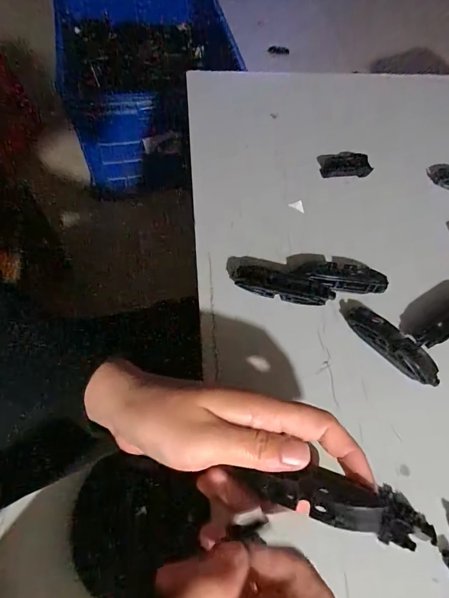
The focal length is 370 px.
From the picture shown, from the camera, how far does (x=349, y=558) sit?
0.23 metres

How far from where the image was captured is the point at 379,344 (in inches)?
10.97

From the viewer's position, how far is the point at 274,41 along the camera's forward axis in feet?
0.92

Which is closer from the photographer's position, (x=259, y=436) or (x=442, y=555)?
(x=259, y=436)

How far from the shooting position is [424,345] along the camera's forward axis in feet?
0.92

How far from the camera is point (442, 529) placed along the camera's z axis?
23.9 cm

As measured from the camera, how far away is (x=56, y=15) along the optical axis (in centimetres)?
15.1

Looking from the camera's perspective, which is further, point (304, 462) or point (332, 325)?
point (332, 325)

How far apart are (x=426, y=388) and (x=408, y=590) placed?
0.13m

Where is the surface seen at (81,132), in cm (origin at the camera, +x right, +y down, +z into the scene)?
(-9.6, -11.2, 24.8)

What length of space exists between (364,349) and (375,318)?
0.03m

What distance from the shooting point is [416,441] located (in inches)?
10.34

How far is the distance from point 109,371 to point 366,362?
0.19m

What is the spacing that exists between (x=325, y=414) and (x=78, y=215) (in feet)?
0.83

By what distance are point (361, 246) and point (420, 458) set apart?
0.709 ft

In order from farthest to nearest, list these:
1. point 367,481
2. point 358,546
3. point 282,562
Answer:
point 358,546
point 367,481
point 282,562

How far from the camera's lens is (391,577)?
0.742ft

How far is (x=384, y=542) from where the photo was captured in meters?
0.23

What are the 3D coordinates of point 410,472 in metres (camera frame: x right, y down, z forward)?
(0.129, 0.119, 0.255)

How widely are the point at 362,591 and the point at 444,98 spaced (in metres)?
0.51

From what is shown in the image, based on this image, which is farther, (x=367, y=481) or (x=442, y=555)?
(x=442, y=555)

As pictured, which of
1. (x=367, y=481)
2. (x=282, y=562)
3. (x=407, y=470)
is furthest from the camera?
(x=407, y=470)

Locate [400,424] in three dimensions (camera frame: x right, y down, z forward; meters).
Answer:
(0.127, 0.091, 0.267)
